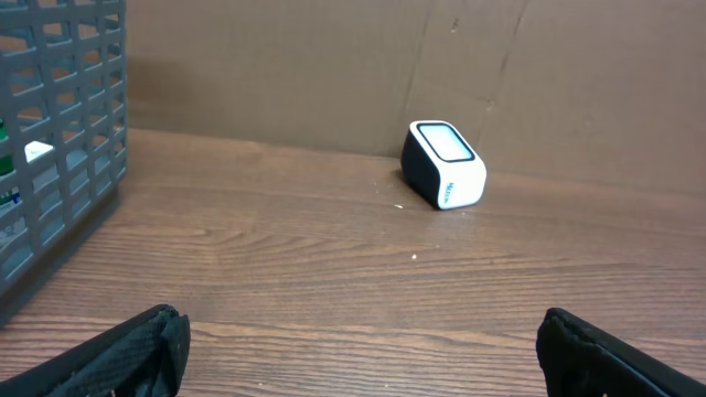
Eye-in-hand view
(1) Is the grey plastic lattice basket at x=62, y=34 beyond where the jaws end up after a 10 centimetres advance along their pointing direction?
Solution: Yes
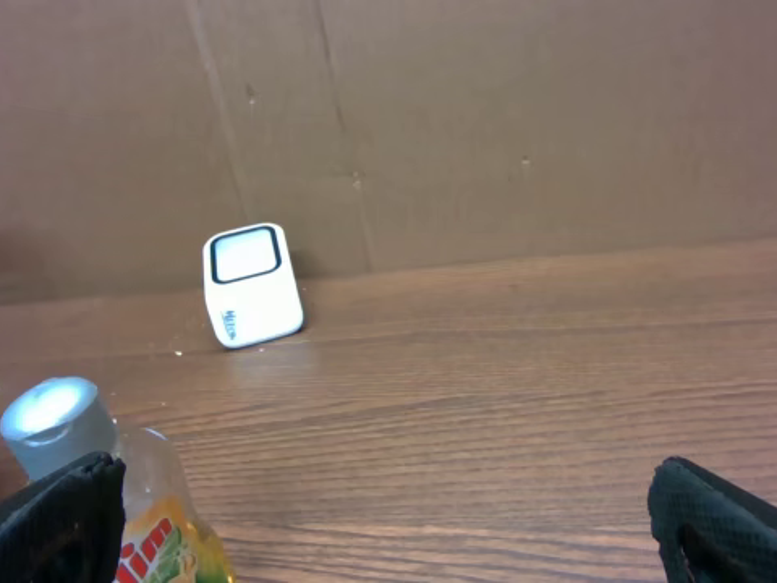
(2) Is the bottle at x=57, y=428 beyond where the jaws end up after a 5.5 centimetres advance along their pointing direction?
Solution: Yes
